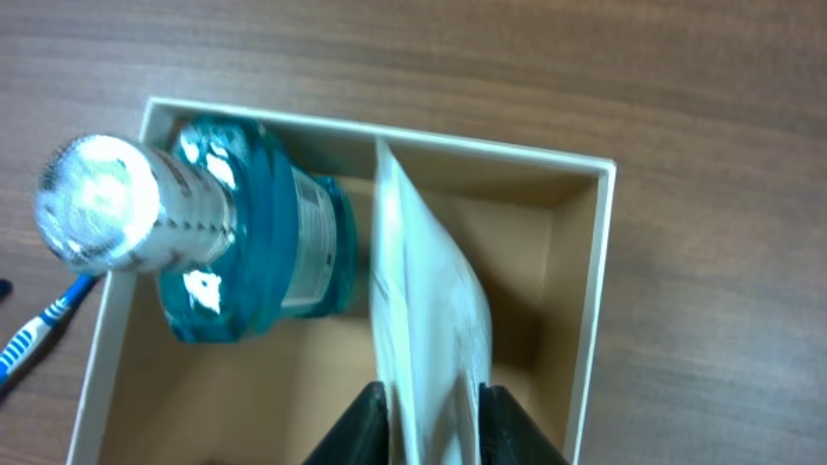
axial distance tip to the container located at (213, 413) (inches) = 5.0
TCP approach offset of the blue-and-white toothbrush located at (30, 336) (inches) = 5.6
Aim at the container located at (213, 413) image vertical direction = down
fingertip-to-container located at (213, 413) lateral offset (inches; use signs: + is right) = -5.4
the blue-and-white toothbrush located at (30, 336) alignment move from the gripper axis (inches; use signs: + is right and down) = [-9.6, 3.6]
